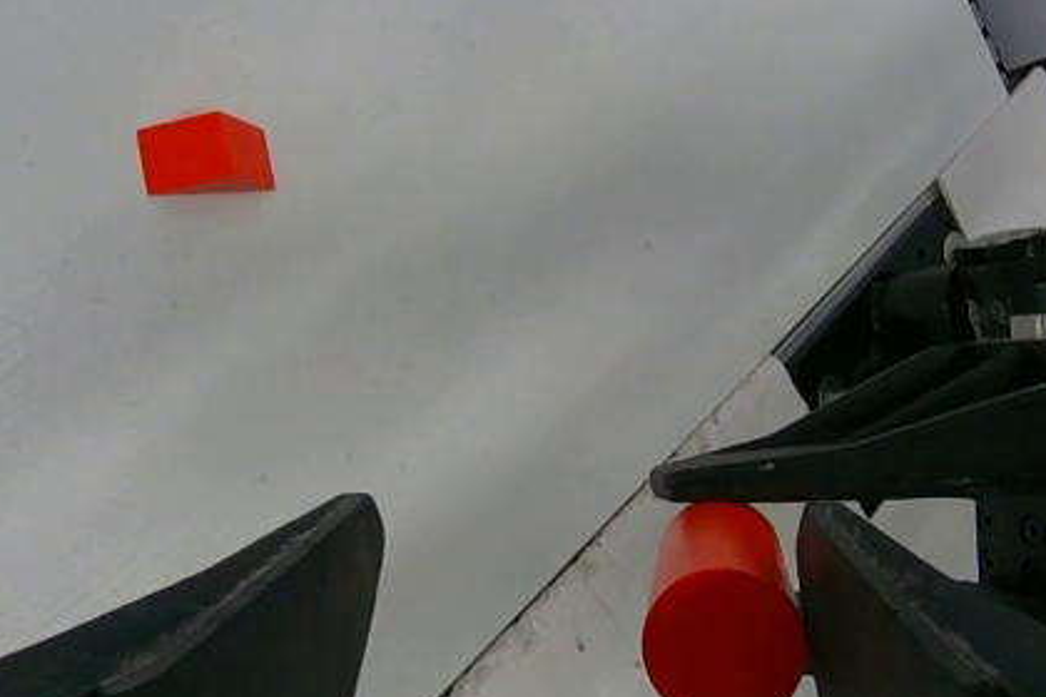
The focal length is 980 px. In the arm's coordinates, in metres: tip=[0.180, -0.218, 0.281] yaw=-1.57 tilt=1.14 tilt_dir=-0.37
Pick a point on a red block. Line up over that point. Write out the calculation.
Red block: pixel (212, 150)
Going straight down, the gripper lands at: (165, 528)
Offset right in the image ~ 0.002 m
Offset up in the image ~ 0.137 m
Image right, in the arm's axes = (cos(yaw), sin(yaw)) = (cos(-1.57), sin(-1.57)) = (0.001, -1.000)
Image up, in the arm's axes = (-sin(yaw), cos(yaw)) = (1.000, 0.001)
Move = offset right * image right + offset up * image up = 0.002 * (0.001, -1.000) + 0.137 * (1.000, 0.001) = (0.137, -0.002) m
New position = tip + move = (0.180, -0.218) + (0.137, -0.002) = (0.317, -0.220) m
Length of the move = sqrt(0.137**2 + (-0.002)**2) = 0.137 m
Lined up before the move (within 0.02 m)? 0.137 >= 0.02, so no
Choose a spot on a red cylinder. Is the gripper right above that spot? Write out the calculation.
Red cylinder: pixel (725, 636)
Going straight down, the gripper lands at: (165, 528)
Offset right in the image ~ 0.012 m
Offset up in the image ~ -0.017 m
Image right, in the arm's axes = (cos(yaw), sin(yaw)) = (cos(-1.57), sin(-1.57)) = (0.001, -1.000)
Image up, in the arm's axes = (-sin(yaw), cos(yaw)) = (1.000, 0.001)
Move = offset right * image right + offset up * image up = 0.012 * (0.001, -1.000) + (-0.017) * (1.000, 0.001) = (-0.017, -0.012) m
New position = tip + move = (0.180, -0.218) + (-0.017, -0.012) = (0.163, -0.230) m
Length of the move = sqrt((-0.017)**2 + (-0.012)**2) = 0.021 m
Lined up (within 0.02 m)? 0.021 >= 0.02, so no
